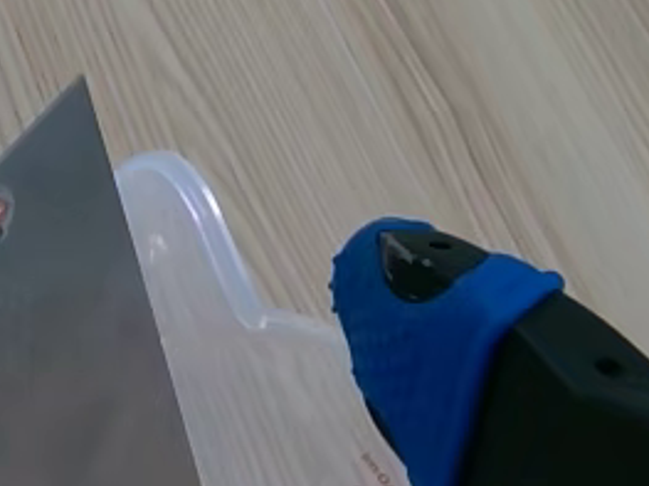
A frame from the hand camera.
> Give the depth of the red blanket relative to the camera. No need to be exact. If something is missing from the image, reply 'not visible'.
not visible
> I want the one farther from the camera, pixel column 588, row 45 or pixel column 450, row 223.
Pixel column 588, row 45
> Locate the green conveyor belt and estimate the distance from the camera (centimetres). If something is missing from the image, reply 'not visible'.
not visible
